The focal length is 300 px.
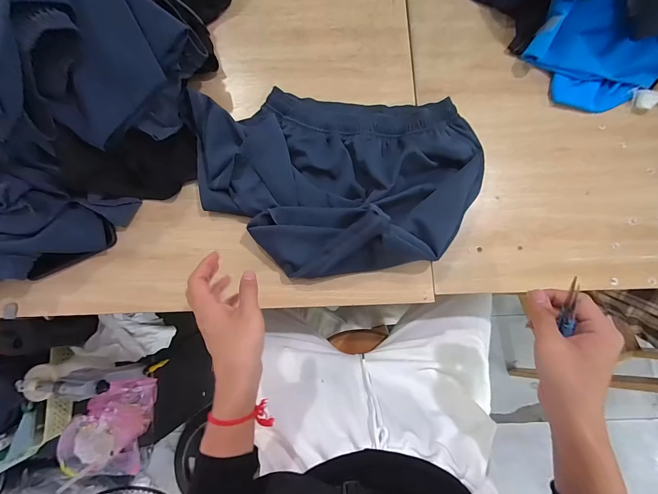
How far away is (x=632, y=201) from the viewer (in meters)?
0.53

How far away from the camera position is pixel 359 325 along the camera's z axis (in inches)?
33.07

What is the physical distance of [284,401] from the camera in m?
0.46

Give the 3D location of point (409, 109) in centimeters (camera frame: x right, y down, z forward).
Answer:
(14.2, -24.2, 53.8)

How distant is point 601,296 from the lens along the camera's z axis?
60.1 cm

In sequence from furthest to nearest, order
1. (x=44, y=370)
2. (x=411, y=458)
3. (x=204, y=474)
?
(x=44, y=370)
(x=411, y=458)
(x=204, y=474)

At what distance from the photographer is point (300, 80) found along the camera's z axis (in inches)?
22.79

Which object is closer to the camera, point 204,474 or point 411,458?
point 204,474

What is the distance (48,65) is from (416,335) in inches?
26.31

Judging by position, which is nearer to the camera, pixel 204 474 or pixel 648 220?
pixel 204 474

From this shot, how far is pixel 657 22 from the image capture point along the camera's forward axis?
0.48 m

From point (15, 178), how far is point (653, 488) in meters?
2.18

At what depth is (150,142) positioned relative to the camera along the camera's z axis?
498 mm

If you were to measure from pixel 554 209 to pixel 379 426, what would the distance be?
0.45m

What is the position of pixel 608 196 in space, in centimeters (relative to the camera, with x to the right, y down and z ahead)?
(48.0, -8.6, 52.4)

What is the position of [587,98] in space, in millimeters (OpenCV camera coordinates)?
(467, -269, 552)

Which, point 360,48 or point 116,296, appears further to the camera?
point 360,48

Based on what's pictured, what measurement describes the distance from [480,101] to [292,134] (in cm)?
34.9

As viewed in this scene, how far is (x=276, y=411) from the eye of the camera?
0.45 meters

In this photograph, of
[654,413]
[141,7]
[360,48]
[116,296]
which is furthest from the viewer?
[654,413]

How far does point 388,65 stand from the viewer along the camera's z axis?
575mm

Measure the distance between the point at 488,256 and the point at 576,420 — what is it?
10.08 inches

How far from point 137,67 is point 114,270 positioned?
31.9 cm
